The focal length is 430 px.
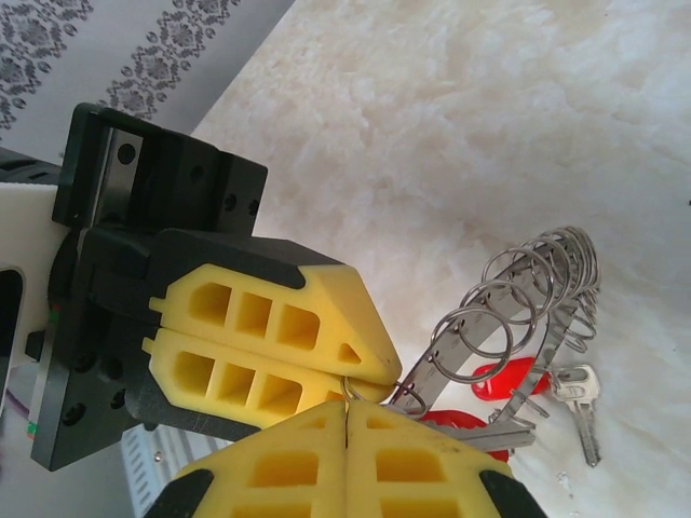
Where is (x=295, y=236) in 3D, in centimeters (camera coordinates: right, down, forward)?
(-5.0, -2.6, 41.8)

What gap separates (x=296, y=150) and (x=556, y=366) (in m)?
0.34

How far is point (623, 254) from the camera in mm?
251

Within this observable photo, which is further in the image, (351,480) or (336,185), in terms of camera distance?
(336,185)

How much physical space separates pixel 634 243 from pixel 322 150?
29.4 centimetres

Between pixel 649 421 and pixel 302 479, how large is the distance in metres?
0.22

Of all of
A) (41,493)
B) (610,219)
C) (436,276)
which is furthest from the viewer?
(41,493)

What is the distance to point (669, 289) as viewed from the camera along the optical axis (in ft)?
0.76

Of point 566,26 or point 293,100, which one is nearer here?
point 566,26

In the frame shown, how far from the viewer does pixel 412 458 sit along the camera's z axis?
7.1 cm

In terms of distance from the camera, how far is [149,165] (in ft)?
0.43

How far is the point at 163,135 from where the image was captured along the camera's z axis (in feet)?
0.43

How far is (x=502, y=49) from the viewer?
14.05 inches

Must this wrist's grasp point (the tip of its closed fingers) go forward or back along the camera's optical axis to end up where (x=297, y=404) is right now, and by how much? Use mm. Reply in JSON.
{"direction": "forward", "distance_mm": 21}

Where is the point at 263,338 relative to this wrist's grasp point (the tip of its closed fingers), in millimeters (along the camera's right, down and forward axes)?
(-22, -16, 16)

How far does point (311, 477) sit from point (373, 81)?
429mm

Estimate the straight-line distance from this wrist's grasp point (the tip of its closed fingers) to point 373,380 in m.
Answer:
0.02

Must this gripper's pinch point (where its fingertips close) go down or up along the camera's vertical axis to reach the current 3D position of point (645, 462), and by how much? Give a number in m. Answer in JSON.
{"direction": "down", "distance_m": 0.065}

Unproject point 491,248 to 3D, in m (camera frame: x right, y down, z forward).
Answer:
(0.103, -0.010, 0.299)

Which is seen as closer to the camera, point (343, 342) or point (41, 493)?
point (343, 342)

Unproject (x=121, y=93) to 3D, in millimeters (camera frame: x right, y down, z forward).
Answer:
(-322, -245, 604)

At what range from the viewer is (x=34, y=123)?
0.57m

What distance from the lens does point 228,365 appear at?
110 mm

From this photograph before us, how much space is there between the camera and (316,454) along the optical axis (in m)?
0.07

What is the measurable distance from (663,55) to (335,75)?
0.31 meters

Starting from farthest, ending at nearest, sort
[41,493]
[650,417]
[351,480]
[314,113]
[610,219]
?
[41,493]
[314,113]
[610,219]
[650,417]
[351,480]

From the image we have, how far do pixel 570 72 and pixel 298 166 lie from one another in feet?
0.86
